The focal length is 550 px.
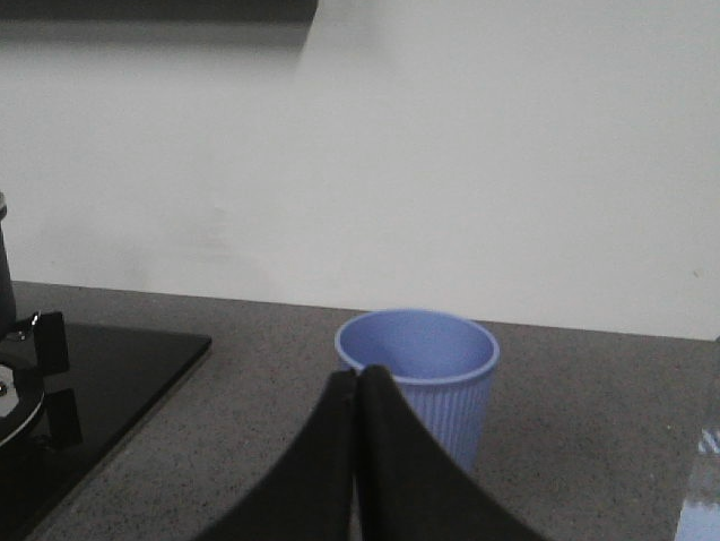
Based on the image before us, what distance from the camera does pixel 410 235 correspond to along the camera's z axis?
55.9cm

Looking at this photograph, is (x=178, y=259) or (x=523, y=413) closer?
(x=523, y=413)

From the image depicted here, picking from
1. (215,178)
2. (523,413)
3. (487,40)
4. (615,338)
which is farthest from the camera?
(215,178)

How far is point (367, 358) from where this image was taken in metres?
0.313

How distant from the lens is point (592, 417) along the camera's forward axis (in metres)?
0.408

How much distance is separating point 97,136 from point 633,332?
0.576m

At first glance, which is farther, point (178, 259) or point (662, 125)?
point (178, 259)

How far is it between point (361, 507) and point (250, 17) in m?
0.517

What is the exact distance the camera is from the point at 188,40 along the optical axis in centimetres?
53.1

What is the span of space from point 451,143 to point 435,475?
483mm

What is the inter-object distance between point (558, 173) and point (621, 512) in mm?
299

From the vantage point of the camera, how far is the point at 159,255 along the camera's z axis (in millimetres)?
609

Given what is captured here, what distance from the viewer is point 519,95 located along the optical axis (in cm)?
49.5

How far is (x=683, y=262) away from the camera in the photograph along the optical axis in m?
0.514

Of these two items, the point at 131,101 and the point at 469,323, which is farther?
the point at 131,101

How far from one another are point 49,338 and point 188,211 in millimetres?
217

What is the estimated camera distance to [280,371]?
464 millimetres

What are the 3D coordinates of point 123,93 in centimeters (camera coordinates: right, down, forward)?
(-23.6, -17.7, 55.6)

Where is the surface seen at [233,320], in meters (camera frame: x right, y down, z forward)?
(-0.126, 0.050, 0.554)

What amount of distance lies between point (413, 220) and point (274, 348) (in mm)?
185

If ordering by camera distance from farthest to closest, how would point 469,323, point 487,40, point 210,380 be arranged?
point 487,40
point 210,380
point 469,323

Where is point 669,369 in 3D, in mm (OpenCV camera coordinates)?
(265, 84, 477)

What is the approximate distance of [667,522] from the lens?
0.311 m
